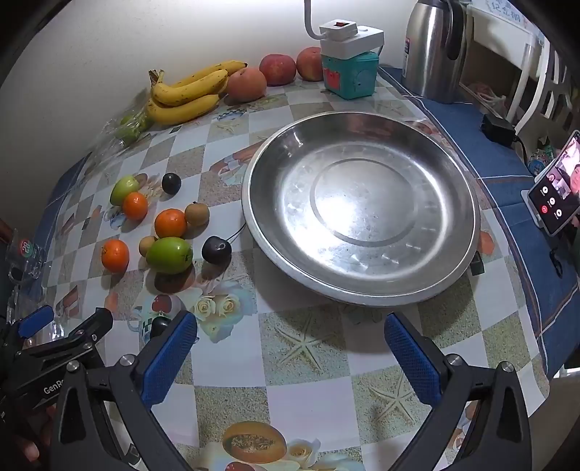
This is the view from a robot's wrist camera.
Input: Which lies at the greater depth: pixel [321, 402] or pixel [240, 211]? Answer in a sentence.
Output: Out of pixel [321, 402] and pixel [240, 211], the one further from the camera is pixel [240, 211].
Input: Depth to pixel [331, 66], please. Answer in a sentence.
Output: The depth of pixel [331, 66] is 10.5 in.
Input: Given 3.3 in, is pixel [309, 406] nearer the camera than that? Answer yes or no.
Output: no
